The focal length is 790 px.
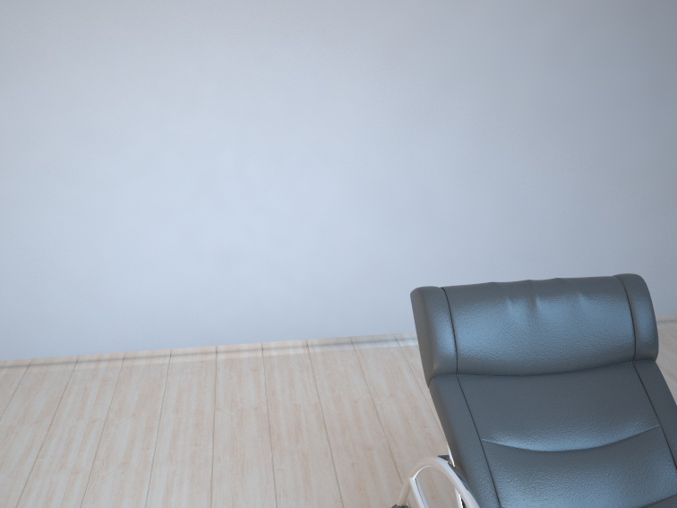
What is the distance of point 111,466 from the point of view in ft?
10.7

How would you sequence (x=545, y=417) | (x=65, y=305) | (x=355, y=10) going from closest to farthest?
(x=545, y=417) → (x=355, y=10) → (x=65, y=305)

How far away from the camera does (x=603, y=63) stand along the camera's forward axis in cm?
410

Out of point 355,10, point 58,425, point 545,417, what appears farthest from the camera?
point 355,10

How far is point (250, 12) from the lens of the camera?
12.5ft

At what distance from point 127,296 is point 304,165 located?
1155mm

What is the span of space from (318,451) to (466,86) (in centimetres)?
195

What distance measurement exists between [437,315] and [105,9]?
7.59 ft

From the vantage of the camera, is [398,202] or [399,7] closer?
[399,7]

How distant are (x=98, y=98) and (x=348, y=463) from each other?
2092mm

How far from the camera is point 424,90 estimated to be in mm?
4020

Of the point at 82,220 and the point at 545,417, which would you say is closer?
the point at 545,417

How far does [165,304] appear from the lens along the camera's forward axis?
13.7ft

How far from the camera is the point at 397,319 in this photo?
4387 mm

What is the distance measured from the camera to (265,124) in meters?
3.97

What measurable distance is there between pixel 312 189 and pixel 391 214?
17.4 inches

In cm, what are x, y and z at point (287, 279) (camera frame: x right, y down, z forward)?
(-28, 13, 423)

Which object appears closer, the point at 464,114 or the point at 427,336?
the point at 427,336

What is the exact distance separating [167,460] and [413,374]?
1.34 meters

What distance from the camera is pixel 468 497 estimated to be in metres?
1.93

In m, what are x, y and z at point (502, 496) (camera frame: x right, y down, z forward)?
(0.44, 0.66, 2.15)

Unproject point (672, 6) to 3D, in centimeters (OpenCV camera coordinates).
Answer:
(166, -123, 405)

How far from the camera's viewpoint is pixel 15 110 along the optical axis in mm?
3789
